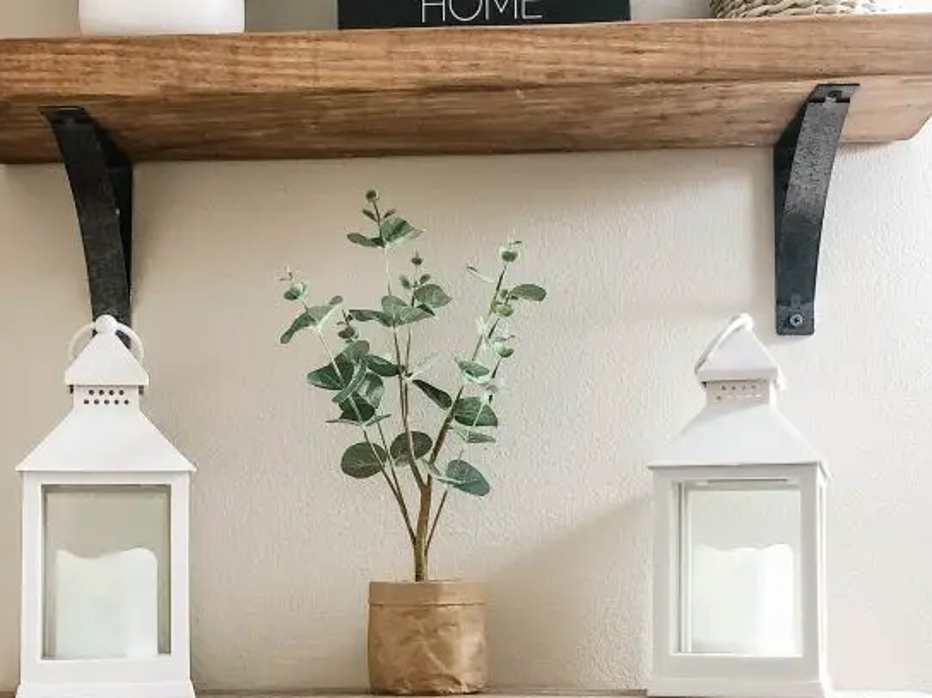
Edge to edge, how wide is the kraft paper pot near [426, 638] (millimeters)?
78mm

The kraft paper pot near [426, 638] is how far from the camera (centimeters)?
148.7cm

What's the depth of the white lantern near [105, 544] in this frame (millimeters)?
1500mm

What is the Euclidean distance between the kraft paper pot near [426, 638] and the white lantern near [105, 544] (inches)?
8.3in

